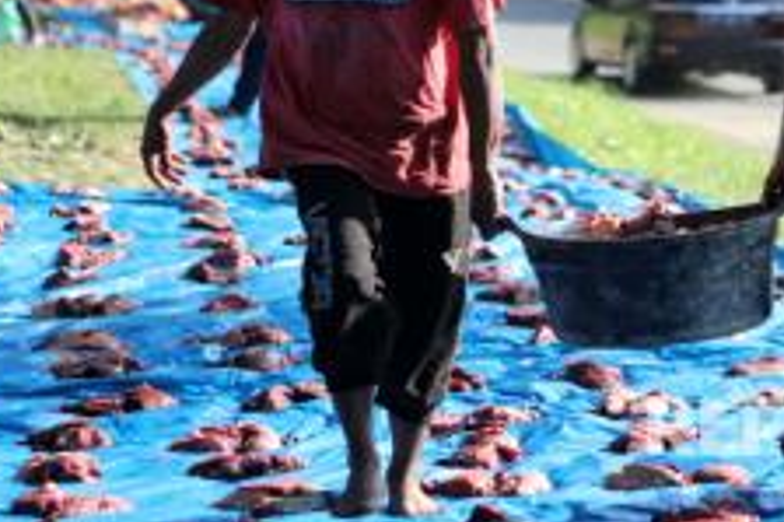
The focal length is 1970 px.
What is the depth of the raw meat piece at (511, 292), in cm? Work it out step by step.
Endpoints: (477, 294), (538, 294)
Physical span ≈ 25.6 cm
Apparent span = 538 − 477 = 61 px
Depth = focal length × physical span ÷ apparent span = 1970 × 25.6 ÷ 61 = 826.8 cm
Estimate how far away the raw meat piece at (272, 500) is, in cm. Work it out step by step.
Endpoints: (215, 506), (329, 493)
Physical span ≈ 30.5 cm
Apparent span = √((329 − 215)² + (506 − 493)²) = 115 px
Depth = focal length × physical span ÷ apparent span = 1970 × 30.5 ÷ 115 = 522.5 cm
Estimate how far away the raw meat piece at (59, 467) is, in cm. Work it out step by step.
Endpoints: (17, 473), (101, 470)
Physical span ≈ 23.6 cm
Apparent span = √((101 − 17)² + (473 − 470)²) = 84 px
Depth = focal length × physical span ÷ apparent span = 1970 × 23.6 ÷ 84 = 553.5 cm
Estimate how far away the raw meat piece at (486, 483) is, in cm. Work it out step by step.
Endpoints: (424, 483), (549, 483)
Physical span ≈ 34.5 cm
Apparent span = 549 − 424 = 125 px
Depth = focal length × physical span ÷ apparent span = 1970 × 34.5 ÷ 125 = 543.7 cm
